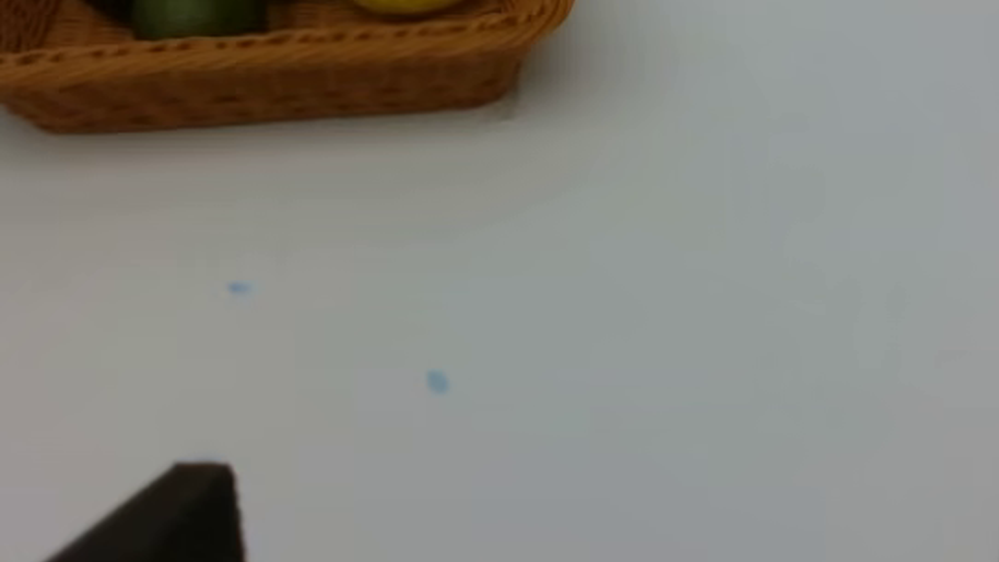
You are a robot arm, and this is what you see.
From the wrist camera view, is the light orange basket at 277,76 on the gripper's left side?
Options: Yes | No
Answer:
Yes
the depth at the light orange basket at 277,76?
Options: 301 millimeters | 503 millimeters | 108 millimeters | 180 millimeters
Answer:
503 millimeters
